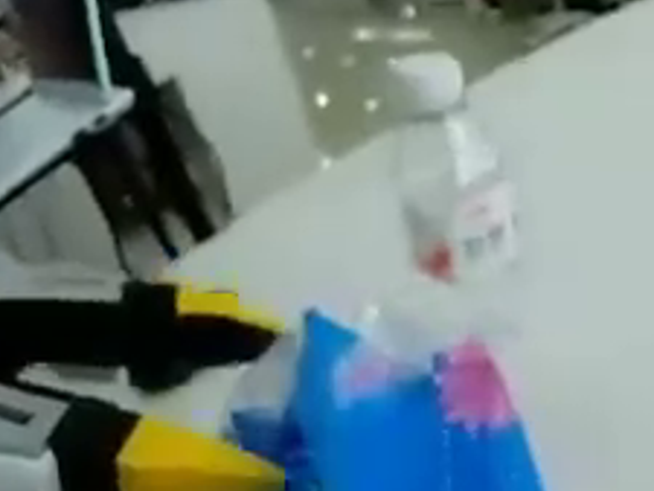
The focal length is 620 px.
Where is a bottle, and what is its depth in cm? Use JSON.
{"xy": [457, 196], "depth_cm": 28.8}
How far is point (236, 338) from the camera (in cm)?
22.2
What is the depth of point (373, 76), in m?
3.15
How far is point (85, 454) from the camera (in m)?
0.14
